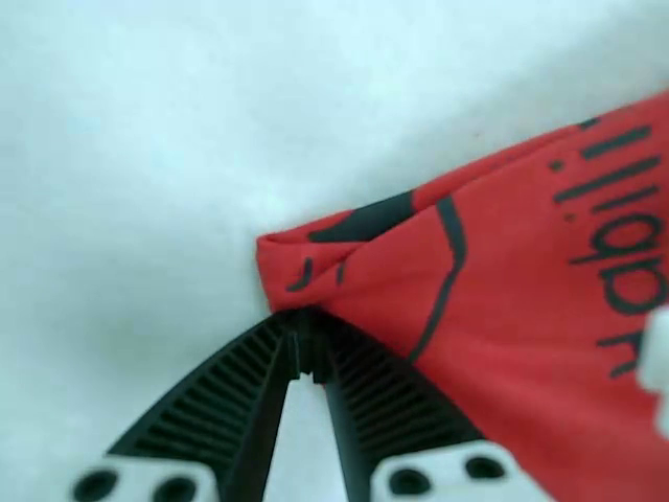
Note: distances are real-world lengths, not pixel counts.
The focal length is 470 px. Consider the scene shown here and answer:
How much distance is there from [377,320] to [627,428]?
0.07m

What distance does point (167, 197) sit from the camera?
114 millimetres

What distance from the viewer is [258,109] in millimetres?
106

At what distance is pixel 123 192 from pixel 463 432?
0.300 ft

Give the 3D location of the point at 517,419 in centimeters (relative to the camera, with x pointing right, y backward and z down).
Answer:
(4.8, -12.3, 4.4)

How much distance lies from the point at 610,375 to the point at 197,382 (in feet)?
0.33

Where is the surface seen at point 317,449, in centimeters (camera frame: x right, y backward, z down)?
(-0.5, -13.9, 5.8)

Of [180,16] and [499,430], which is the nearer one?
[180,16]

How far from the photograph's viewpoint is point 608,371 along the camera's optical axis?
11.9 cm

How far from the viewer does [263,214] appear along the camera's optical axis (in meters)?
0.12

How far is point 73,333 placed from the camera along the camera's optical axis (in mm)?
127

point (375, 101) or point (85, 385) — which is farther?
point (85, 385)

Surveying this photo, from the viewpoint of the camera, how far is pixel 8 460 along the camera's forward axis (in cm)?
14.4

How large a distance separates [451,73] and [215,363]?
0.264 feet

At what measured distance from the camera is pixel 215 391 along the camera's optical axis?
3.75 inches

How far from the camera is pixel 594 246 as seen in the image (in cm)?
10.8

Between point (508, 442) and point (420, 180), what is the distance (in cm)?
7.4

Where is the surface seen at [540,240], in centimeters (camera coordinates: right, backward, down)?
(4.7, -10.8, -0.3)

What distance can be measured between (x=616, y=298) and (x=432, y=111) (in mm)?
63

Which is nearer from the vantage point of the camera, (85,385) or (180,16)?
(180,16)

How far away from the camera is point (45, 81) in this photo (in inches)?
4.14
